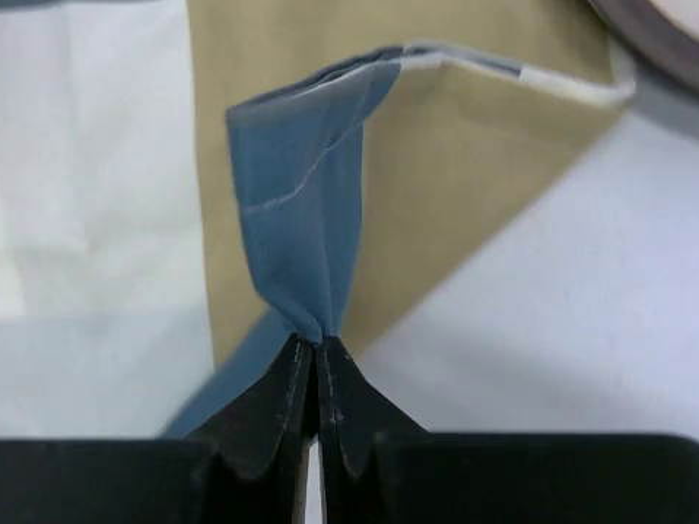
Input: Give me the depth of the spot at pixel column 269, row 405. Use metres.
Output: 0.093 metres from the camera.
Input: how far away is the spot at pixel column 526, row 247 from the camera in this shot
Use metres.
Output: Estimated at 0.245 metres.
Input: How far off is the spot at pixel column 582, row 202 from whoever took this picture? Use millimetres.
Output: Roughly 246 millimetres from the viewpoint.
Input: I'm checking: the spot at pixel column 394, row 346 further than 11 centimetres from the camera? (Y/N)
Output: Y
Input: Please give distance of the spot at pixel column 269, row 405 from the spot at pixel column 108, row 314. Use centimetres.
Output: Roughly 16.9 centimetres.
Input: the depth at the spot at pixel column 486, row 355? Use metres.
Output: 0.245 metres or so.
